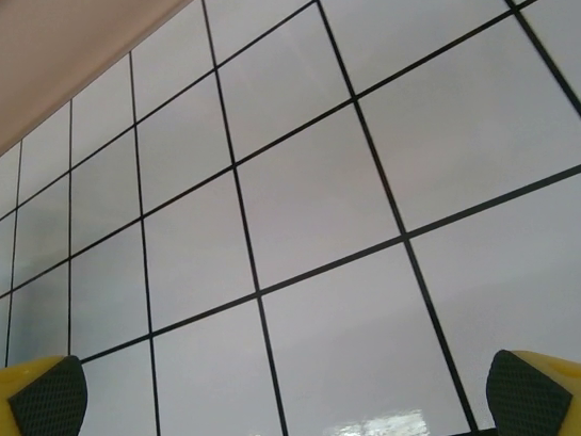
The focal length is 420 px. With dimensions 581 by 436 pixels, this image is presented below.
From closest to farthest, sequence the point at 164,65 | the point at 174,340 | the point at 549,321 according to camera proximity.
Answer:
the point at 549,321 → the point at 174,340 → the point at 164,65

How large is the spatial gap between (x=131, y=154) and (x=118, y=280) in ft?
0.388

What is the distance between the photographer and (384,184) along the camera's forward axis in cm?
24.9

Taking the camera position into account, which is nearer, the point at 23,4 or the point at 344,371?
the point at 344,371

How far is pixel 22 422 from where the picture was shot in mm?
71

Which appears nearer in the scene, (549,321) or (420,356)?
(549,321)

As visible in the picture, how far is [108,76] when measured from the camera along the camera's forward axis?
0.444 m

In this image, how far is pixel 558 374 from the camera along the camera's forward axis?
0.252 feet

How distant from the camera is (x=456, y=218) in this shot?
0.732 ft

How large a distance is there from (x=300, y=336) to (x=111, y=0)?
1.264 ft

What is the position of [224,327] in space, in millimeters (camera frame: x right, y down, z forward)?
(-44, 73, 278)

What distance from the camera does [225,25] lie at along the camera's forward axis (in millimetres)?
365

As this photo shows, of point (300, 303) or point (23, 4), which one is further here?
point (23, 4)

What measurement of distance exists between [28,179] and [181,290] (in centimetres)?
29.6

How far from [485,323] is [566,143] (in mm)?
96

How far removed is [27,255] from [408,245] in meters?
0.396

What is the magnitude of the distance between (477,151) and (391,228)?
6.0cm

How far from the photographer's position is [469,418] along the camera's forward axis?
0.195 m

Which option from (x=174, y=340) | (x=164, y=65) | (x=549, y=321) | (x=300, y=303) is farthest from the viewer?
(x=164, y=65)

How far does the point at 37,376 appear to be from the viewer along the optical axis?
0.077 m

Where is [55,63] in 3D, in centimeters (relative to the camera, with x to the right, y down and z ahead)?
(-26.7, -17.6, 46.8)

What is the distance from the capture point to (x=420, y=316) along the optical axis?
0.218m

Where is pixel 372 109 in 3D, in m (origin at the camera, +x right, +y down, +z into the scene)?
(0.052, -0.069, 0.267)
